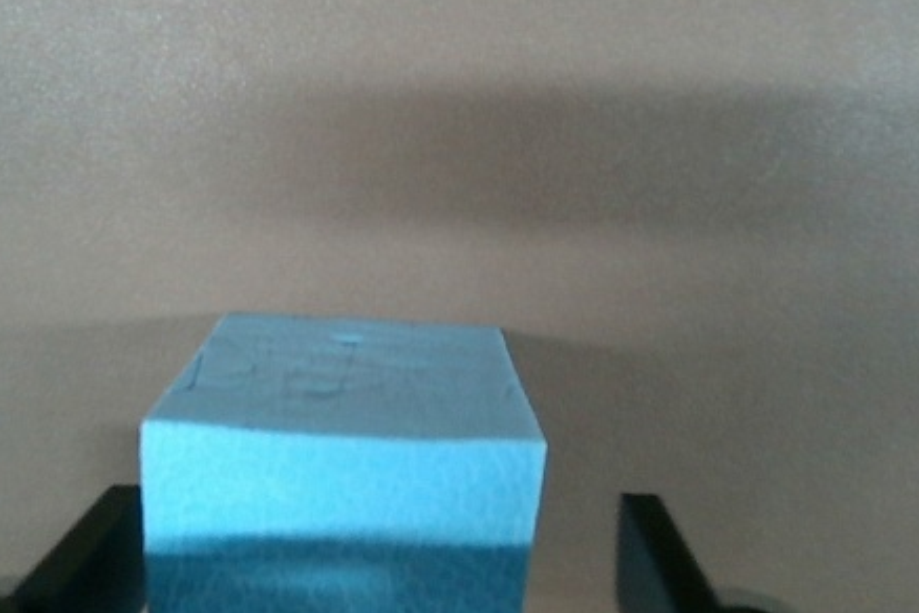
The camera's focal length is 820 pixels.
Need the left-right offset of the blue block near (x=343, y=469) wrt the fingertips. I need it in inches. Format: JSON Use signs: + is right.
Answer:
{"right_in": -0.1}
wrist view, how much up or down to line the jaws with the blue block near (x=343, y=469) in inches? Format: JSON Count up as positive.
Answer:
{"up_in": 1.3}
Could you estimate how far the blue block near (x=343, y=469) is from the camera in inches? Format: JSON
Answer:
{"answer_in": 4.4}
